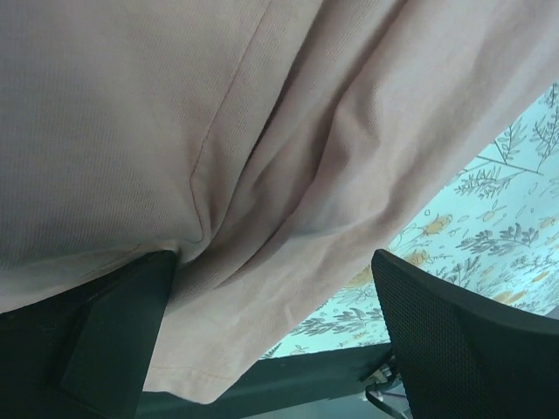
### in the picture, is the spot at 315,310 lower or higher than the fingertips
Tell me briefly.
In the picture, the spot at 315,310 appears lower than the fingertips.

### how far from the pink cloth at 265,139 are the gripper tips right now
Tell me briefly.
The gap between the jaw tips and the pink cloth at 265,139 is about 0.050 metres.

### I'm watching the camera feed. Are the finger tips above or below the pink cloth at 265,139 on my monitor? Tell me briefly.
The finger tips appear below the pink cloth at 265,139 in the image.

